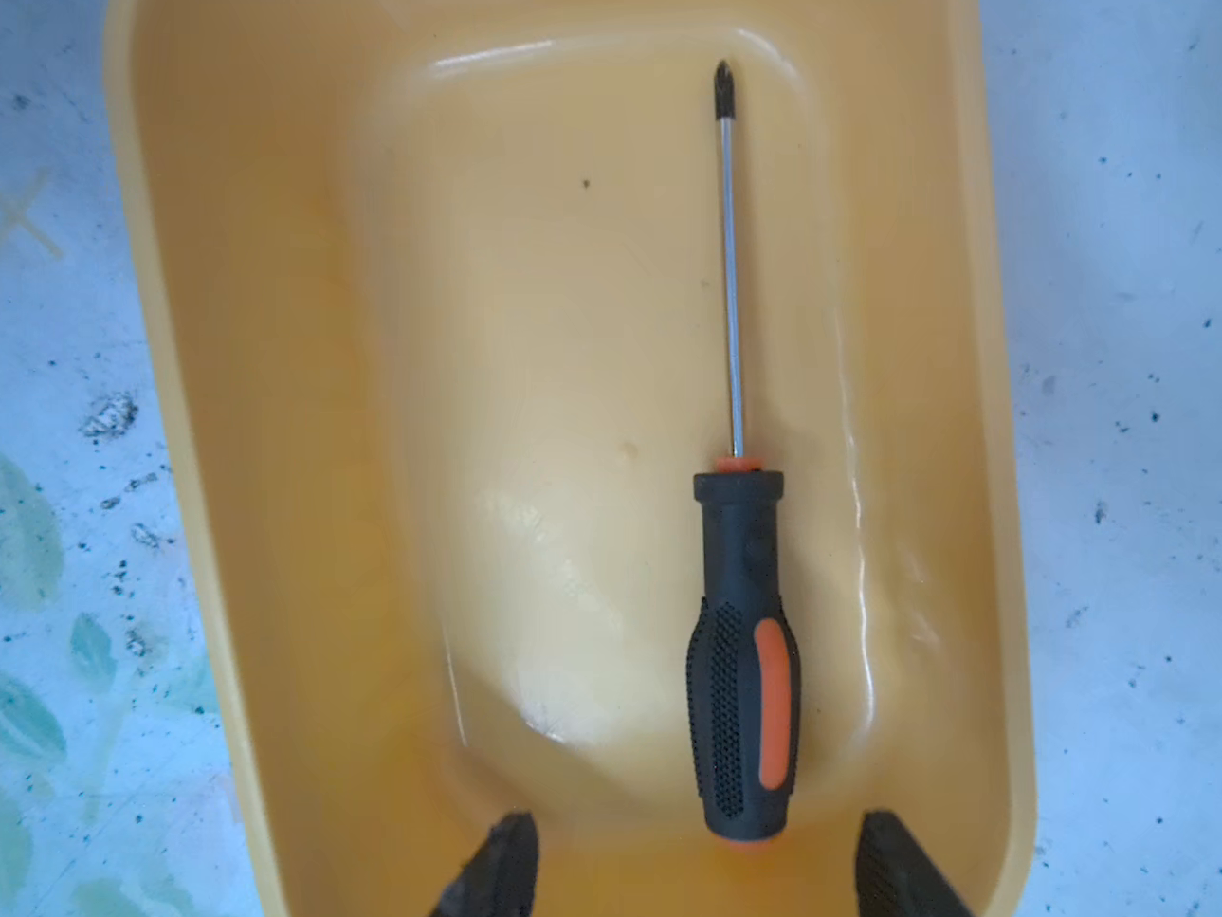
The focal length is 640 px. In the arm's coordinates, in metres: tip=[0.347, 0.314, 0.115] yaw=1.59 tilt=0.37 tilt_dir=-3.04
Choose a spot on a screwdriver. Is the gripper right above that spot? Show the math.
Screwdriver: at (743, 647)
Spot straight below the gripper: (701, 650)
Gap right in the image ≈ 0.011 m
Gap up in the image ≈ 0.002 m
Image right, in the arm's axes = (cos(yaw), sin(yaw)) = (cos(1.59), sin(1.59)) = (-0.019, 1.000)
Image up, in the arm's axes = (-sin(yaw), cos(yaw)) = (-1.000, -0.019)
Move = gap right · image right + gap up · image up = 0.011 · (-0.019, 1.000) + 0.002 · (-1.000, -0.019) = (-0.002, 0.011) m
New position = tip + move = (0.347, 0.314) + (-0.002, 0.011) = (0.345, 0.325) m
Distance to move = √((-0.002)² + 0.011²) = 0.011 m
Lined up (within 0.02 m)? 0.011 < 0.02, so yes
